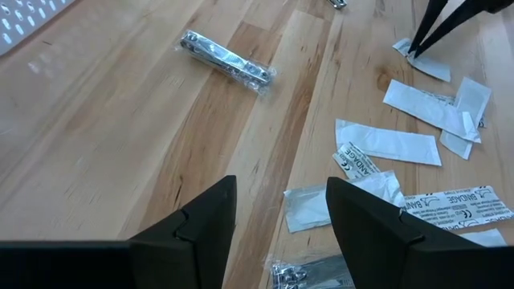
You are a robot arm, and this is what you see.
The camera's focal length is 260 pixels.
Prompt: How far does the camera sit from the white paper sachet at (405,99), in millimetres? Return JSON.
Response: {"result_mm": 240}

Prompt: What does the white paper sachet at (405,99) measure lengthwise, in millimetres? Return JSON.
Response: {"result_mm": 85}

